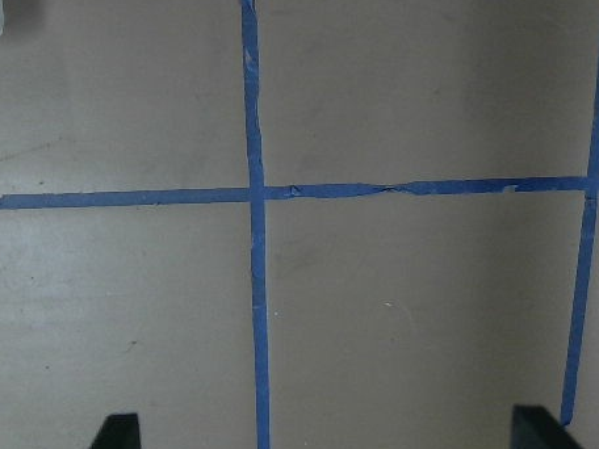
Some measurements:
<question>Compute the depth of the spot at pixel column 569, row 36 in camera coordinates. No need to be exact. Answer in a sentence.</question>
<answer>The depth is 16 inches.</answer>
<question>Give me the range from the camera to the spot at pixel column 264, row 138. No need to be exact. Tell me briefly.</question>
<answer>Depth: 16 inches.</answer>
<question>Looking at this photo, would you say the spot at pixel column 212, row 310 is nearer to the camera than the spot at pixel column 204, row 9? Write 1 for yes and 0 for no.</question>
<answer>0</answer>
